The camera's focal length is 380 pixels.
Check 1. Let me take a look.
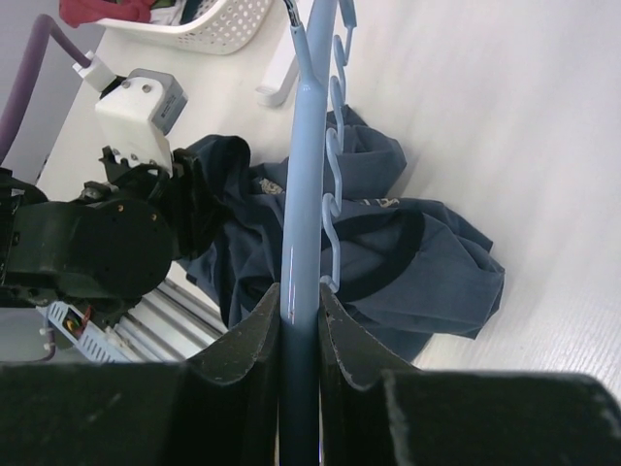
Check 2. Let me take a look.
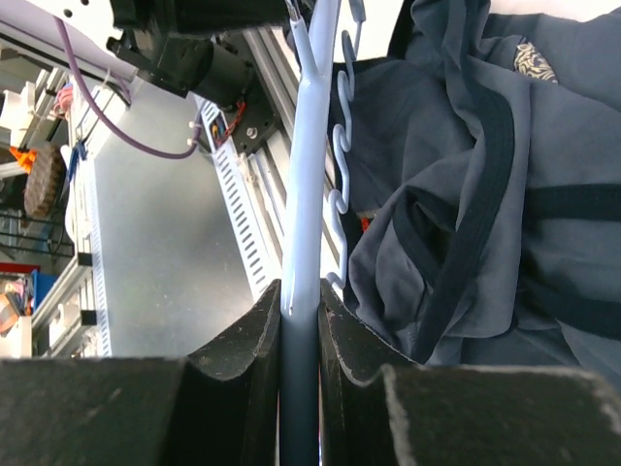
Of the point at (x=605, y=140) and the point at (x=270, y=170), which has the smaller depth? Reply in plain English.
The point at (x=605, y=140) sits closer.
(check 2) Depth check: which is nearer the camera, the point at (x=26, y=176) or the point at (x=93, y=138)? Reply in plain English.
It looks like the point at (x=93, y=138) is nearer.
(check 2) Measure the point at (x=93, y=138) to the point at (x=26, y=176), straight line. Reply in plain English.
Looks like 274.7 centimetres.
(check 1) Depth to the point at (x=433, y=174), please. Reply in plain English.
Looks like 37.1 centimetres.
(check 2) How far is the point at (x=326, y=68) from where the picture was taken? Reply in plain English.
Maybe 13.6 centimetres.
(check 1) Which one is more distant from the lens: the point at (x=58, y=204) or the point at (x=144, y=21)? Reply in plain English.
The point at (x=144, y=21) is deeper.
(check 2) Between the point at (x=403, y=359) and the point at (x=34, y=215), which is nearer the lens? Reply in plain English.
The point at (x=403, y=359), by the look of it.
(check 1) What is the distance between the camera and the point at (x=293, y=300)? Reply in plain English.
Estimated at 10.8 centimetres.
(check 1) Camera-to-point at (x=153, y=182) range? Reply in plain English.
29.2 centimetres, roughly.
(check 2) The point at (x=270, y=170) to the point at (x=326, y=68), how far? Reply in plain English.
Around 29.7 centimetres, point to point.
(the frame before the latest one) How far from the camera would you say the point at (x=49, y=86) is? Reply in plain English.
67.9 centimetres from the camera.
